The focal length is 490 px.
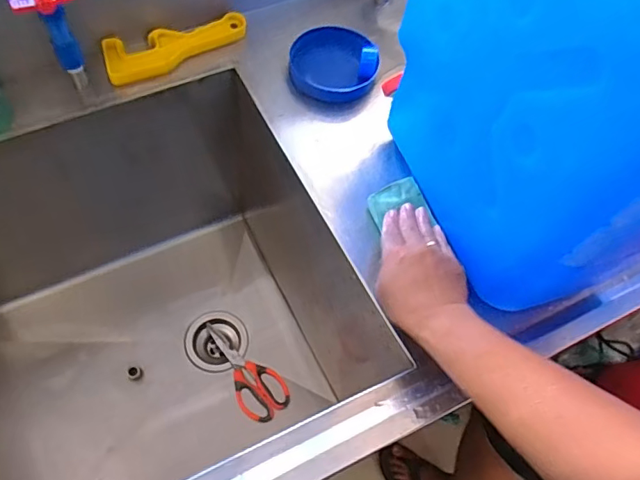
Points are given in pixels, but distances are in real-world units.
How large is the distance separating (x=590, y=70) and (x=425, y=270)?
0.682 feet

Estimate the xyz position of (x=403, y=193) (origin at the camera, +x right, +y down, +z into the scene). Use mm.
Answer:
(94, -53, 579)

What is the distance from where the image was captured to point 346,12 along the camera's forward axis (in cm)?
78.4

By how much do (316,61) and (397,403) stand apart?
45.8 cm

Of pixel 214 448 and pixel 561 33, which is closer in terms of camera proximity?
pixel 561 33

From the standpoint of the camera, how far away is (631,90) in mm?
307

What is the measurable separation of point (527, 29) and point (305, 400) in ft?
2.178

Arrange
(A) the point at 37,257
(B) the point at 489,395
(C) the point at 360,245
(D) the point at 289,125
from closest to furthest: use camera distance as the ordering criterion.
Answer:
(B) the point at 489,395 → (C) the point at 360,245 → (D) the point at 289,125 → (A) the point at 37,257

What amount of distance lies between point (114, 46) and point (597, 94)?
22.17 inches

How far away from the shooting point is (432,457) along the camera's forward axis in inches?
46.24

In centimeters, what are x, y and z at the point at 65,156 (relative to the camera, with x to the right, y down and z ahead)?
(-55.4, -17.9, 102.9)

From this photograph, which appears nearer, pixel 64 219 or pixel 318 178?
pixel 318 178

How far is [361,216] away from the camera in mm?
587

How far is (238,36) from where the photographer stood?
2.286 ft

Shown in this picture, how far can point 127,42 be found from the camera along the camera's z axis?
0.653 metres

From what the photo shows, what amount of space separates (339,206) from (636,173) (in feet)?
1.039

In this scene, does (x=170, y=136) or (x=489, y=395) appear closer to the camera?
(x=489, y=395)

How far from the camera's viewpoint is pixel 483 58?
410 mm

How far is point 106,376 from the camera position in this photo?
0.837 m

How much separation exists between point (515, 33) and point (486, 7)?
4.1 cm

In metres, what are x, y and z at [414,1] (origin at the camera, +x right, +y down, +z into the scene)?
(0.089, -0.230, 0.499)

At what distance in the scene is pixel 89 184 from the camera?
3.590 ft

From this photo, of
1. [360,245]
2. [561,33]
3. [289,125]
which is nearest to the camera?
[561,33]
